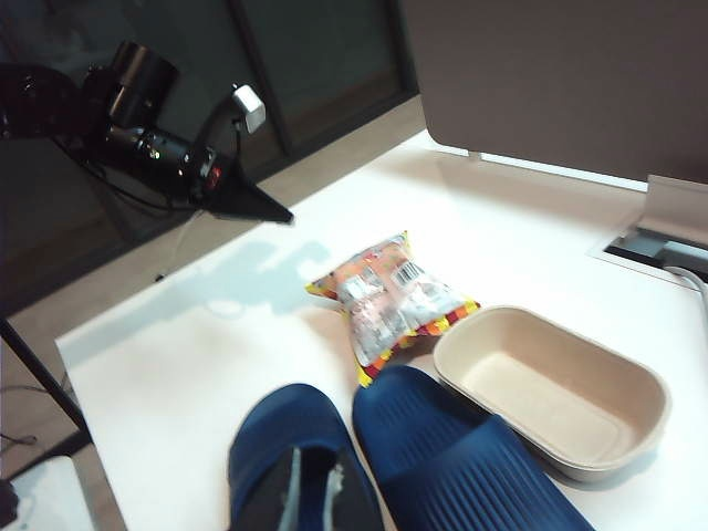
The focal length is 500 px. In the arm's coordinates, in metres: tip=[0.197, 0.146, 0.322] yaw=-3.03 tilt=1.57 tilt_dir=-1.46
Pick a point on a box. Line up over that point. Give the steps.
Box: pixel (554, 388)
Going straight down, the gripper lands: below the image
Gap right in the image ≈ 0.105 m
Gap up in the image ≈ 0.270 m
Image right, in the arm's axes = (cos(yaw), sin(yaw)) = (cos(-3.03), sin(-3.03)) = (-0.994, -0.111)
Image up, in the arm's axes = (-sin(yaw), cos(yaw)) = (0.111, -0.994)
Move = gap right · image right + gap up · image up = 0.105 · (-0.994, -0.111) + 0.270 · (0.111, -0.994) = (-0.074, -0.280) m
New position = tip + move = (0.197, 0.146) + (-0.074, -0.280) = (0.123, -0.134) m
Distance to move = √((-0.074)² + (-0.280)²) = 0.290 m
Already lined up (within 0.02 m)? 0.290 ≥ 0.02, so no
